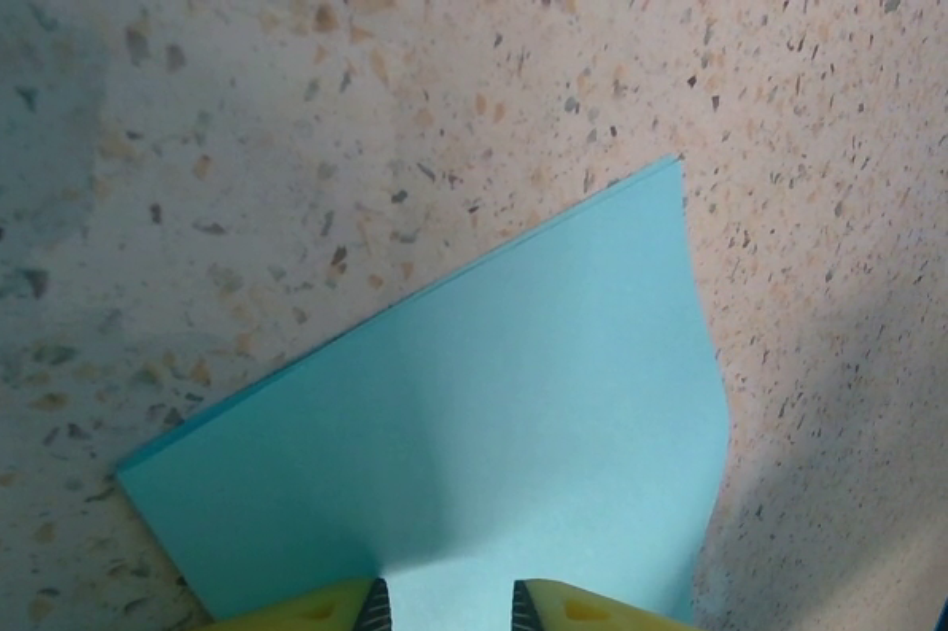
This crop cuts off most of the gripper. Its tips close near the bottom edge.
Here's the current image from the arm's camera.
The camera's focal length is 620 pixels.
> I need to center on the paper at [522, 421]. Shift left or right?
right
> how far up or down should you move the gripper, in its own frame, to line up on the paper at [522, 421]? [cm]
2.1 up
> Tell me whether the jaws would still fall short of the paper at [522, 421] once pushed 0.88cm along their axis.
yes
